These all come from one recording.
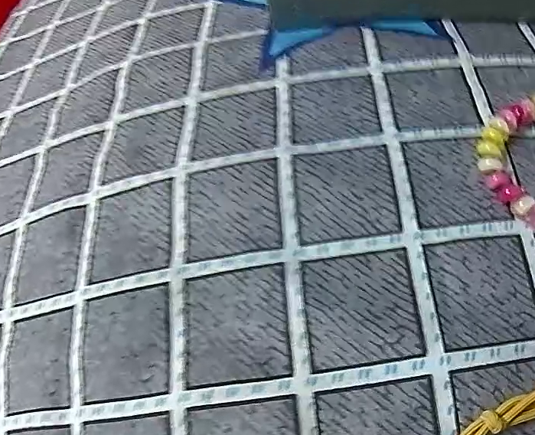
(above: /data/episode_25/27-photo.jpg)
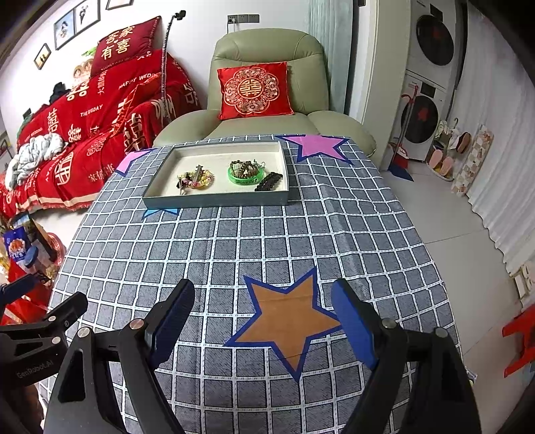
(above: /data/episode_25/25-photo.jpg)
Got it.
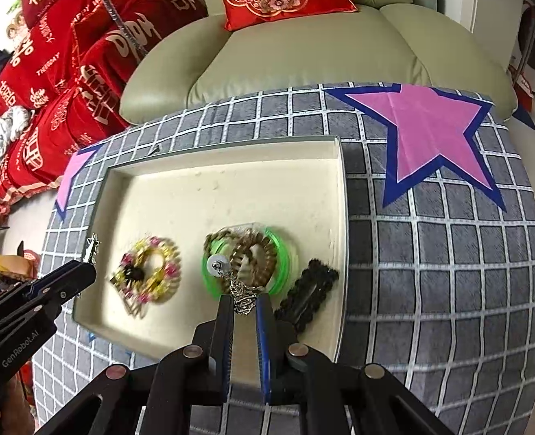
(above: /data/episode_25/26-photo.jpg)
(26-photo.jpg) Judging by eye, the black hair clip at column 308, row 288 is 19.4 cm from the camera.
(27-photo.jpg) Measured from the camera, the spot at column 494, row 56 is 18.9 cm away.
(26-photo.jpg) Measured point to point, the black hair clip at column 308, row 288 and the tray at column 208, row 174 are 16.2 cm apart.
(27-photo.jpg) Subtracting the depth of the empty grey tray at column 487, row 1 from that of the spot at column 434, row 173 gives -3.6 cm.
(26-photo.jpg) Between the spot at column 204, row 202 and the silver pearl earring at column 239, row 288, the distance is 14.5 cm.
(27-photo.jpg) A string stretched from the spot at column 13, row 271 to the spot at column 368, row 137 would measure 15.1 cm.
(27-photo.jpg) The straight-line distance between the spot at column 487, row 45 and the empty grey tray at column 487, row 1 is 2.6 cm.
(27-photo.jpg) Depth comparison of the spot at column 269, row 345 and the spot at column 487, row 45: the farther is the spot at column 487, row 45.
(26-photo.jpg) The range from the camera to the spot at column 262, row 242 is 20.7 cm.
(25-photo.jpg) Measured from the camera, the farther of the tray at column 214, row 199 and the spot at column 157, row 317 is the tray at column 214, row 199.
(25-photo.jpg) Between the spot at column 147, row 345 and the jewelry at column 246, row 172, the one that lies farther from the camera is the jewelry at column 246, row 172.
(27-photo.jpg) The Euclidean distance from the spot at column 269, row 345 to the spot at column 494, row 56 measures 15.8 cm.
